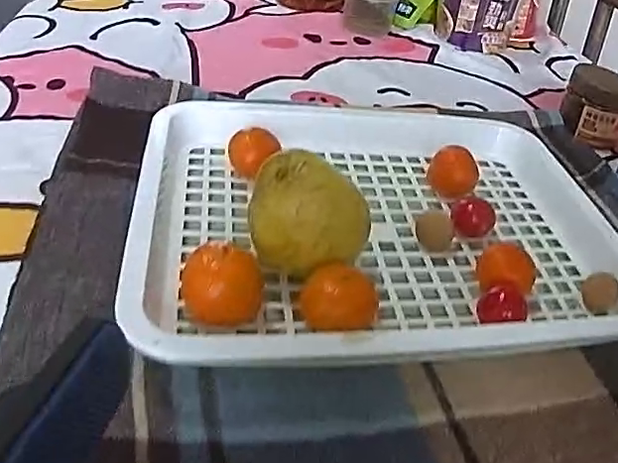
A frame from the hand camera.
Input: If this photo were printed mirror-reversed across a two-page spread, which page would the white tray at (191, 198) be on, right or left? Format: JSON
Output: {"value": "right"}
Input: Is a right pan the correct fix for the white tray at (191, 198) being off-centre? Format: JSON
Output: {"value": "no"}
